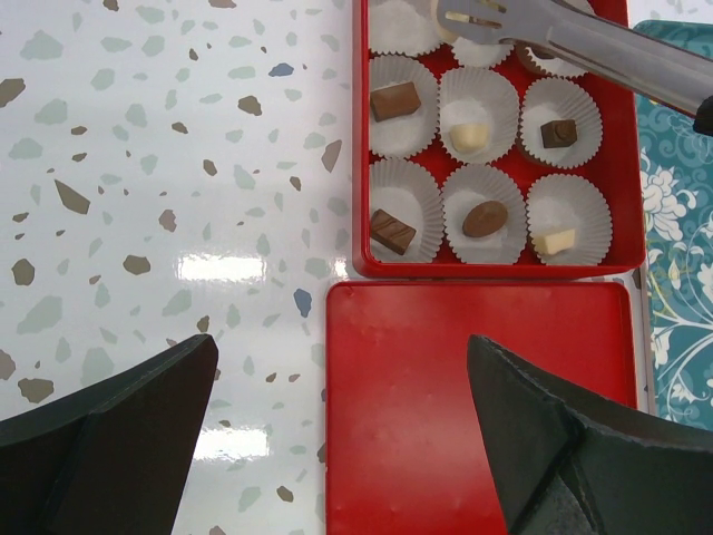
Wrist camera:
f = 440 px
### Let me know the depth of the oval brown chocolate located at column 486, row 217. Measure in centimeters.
About 32.9 centimeters.

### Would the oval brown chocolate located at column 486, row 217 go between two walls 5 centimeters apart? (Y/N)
Y.

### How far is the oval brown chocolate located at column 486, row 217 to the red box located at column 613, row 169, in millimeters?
About 106 millimeters.

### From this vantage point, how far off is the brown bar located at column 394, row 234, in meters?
About 0.322 meters.

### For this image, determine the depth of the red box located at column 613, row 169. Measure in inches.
About 13.0 inches.

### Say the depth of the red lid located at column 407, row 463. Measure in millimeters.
About 324 millimeters.

